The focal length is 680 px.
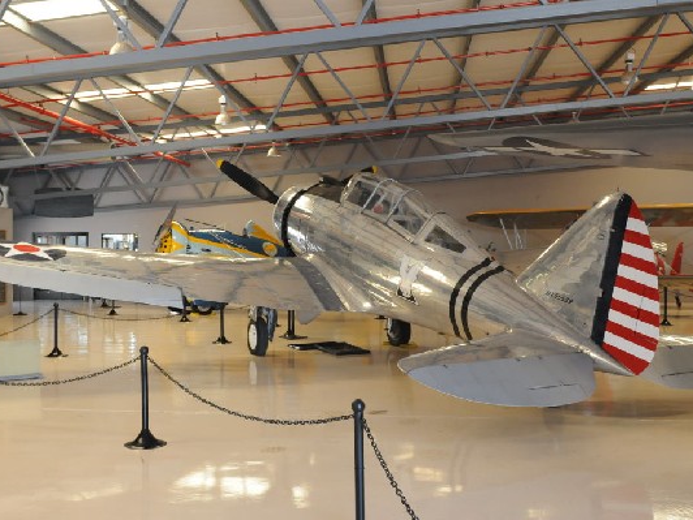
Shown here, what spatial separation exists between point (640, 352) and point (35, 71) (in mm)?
6227

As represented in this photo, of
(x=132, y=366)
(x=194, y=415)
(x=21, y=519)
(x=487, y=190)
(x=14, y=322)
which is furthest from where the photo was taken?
(x=487, y=190)

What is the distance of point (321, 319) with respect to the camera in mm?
15688

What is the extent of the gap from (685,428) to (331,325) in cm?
947

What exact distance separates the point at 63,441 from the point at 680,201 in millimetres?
18653

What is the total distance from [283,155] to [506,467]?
1796 cm

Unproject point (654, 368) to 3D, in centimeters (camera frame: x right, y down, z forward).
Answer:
(224, 79, 498)

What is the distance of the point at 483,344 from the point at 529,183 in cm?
1687

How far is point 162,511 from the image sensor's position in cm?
382

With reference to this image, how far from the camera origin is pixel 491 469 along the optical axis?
178 inches

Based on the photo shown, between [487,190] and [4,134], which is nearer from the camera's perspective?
[4,134]

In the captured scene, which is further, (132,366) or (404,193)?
(132,366)

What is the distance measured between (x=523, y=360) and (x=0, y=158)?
17950mm

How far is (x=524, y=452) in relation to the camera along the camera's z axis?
4.88 metres

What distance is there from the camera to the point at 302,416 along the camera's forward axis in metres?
6.16

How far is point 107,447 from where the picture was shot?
5102 millimetres

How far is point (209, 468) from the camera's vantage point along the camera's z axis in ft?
15.1

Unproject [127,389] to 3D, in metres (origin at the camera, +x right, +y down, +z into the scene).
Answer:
(-2.40, 1.41, 7.39)

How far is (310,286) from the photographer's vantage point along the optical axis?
846cm

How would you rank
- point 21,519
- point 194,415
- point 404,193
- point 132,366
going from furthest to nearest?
point 132,366
point 404,193
point 194,415
point 21,519

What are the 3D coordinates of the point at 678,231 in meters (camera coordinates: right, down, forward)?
(9.52, -0.82, 19.66)

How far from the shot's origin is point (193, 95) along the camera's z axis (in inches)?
560

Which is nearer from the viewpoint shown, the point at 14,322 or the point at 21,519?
the point at 21,519
